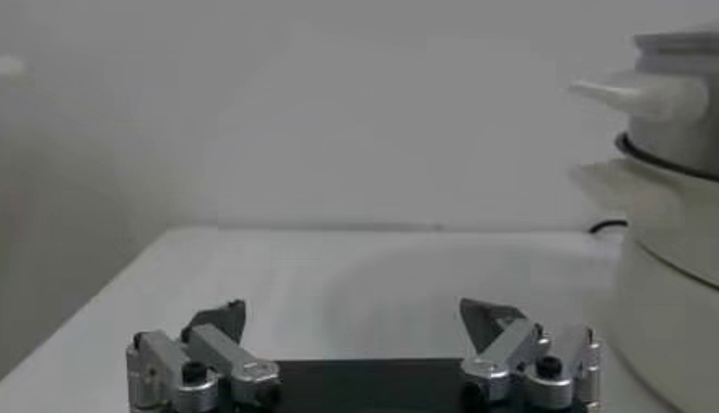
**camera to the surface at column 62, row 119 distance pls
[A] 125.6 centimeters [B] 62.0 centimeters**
[B]

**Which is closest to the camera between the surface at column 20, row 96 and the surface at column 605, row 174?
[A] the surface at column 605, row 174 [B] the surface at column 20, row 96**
[A]

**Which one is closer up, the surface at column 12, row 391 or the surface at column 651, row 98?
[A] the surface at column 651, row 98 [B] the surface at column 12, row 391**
[A]

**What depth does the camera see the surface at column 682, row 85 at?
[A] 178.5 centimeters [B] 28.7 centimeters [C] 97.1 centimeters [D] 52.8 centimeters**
[B]

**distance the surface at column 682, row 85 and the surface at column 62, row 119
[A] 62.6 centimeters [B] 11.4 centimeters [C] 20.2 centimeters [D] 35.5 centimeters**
[A]

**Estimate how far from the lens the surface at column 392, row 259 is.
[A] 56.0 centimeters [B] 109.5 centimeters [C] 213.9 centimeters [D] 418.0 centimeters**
[A]

